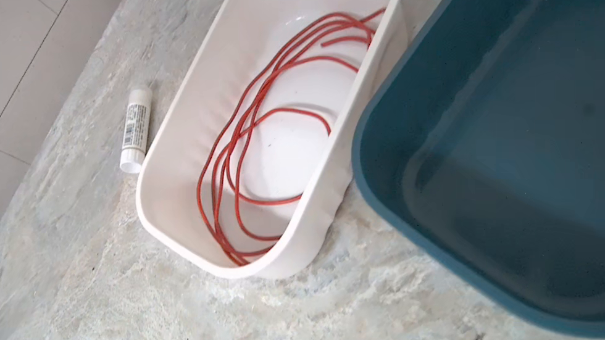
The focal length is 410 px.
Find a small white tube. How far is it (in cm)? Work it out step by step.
Pixel: (136, 127)
Opposite edges: (131, 173), (141, 88)
Apparent size = √((141 − 131)² + (173 − 88)²) = 86 px
Actual size ≈ 9.5 cm
Depth = focal length × actual size / apparent size = 410 × 9.5 / 86 = 45.3 cm
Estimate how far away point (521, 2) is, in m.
0.280
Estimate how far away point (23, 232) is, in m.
0.548
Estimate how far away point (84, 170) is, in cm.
52.0
